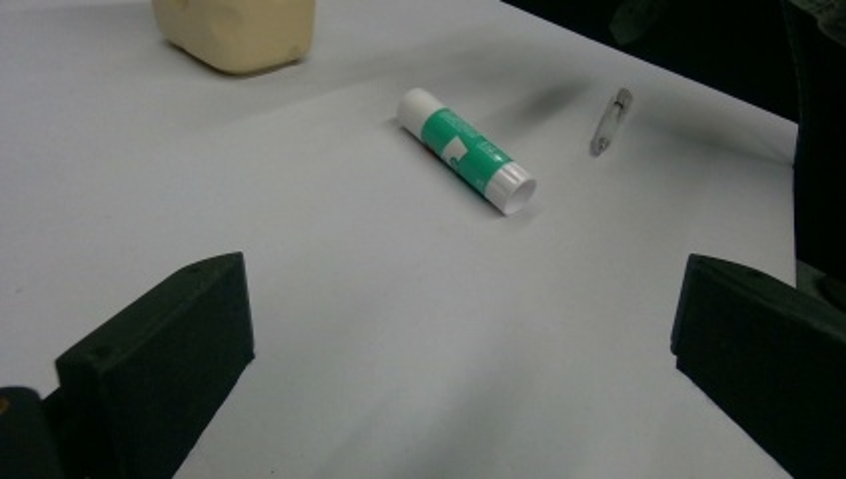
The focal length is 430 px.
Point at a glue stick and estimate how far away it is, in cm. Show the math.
Location: (479, 162)
Endpoints: (451, 166), (477, 134)
Size in the image = √((477 - 451)² + (166 - 134)²) = 41 px
Physical size ≈ 2.3 cm
Distance from the camera = focal length · physical size / size in the image = 430 · 2.3 / 41 = 24.1 cm
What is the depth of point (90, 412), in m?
0.053
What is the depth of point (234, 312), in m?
0.080
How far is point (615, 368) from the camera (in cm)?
18.1
